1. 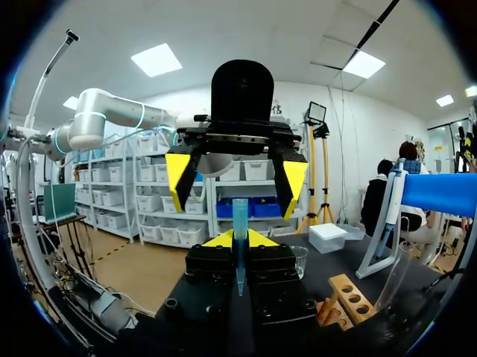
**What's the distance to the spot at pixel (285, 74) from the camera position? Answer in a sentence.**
The spot at pixel (285, 74) sits 212 centimeters from the camera.

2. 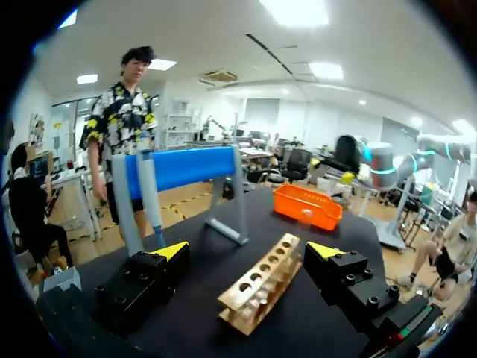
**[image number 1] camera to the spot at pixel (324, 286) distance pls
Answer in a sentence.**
The distance from the camera to the spot at pixel (324, 286) is 27 centimeters.

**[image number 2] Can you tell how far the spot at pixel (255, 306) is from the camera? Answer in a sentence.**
The depth at the spot at pixel (255, 306) is 24 centimeters.

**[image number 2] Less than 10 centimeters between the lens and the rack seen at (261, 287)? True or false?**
false

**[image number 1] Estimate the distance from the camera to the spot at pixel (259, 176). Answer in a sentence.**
The picture puts the spot at pixel (259, 176) at a depth of 182 centimeters.

